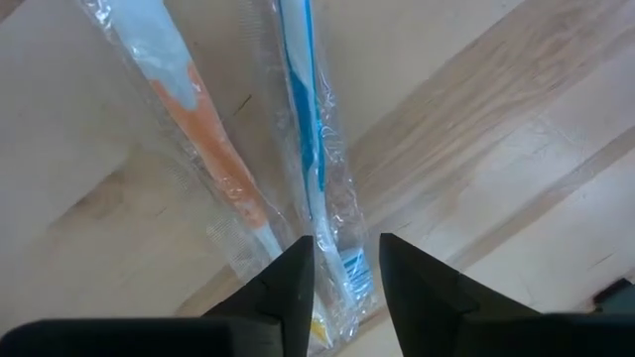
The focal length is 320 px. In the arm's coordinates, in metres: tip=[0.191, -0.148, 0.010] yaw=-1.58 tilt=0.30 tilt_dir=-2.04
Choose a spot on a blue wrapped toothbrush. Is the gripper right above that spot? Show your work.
Blue wrapped toothbrush: pixel (308, 149)
Going straight down, the gripper lands at: (330, 205)
Gap right in the picture ≈ -0.010 m
Gap up in the picture ≈ 0.027 m
Picture right, in the arm's axes = (cos(yaw), sin(yaw)) = (cos(-1.58), sin(-1.58)) = (-0.009, -1.000)
Picture up, in the arm's axes = (-sin(yaw), cos(yaw)) = (1.000, -0.009)
Move = gap right × picture right + gap up × picture up = -0.010 × (-0.009, -1.000) + 0.027 × (1.000, -0.009) = (0.027, 0.010) m
Target = tip + move = (0.191, -0.148) + (0.027, 0.010) = (0.218, -0.138) m
Length of the move = √(0.027² + 0.010²) = 0.029 m
Lined up (within 0.02 m)? 0.029 ≥ 0.02, so no
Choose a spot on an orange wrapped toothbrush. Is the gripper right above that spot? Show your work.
Orange wrapped toothbrush: pixel (203, 149)
Going straight down, the gripper lands at: (330, 205)
Gap right in the picture ≈ -0.043 m
Gap up in the picture ≈ 0.029 m
Picture right, in the arm's axes = (cos(yaw), sin(yaw)) = (cos(-1.58), sin(-1.58)) = (-0.009, -1.000)
Picture up, in the arm's axes = (-sin(yaw), cos(yaw)) = (1.000, -0.009)
Move = gap right × picture right + gap up × picture up = -0.043 × (-0.009, -1.000) + 0.029 × (1.000, -0.009) = (0.029, 0.043) m
Target = tip + move = (0.191, -0.148) + (0.029, 0.043) = (0.220, -0.105) m
Length of the move = √(0.029² + 0.043²) = 0.052 m
Lined up (within 0.02 m)? 0.052 ≥ 0.02, so no
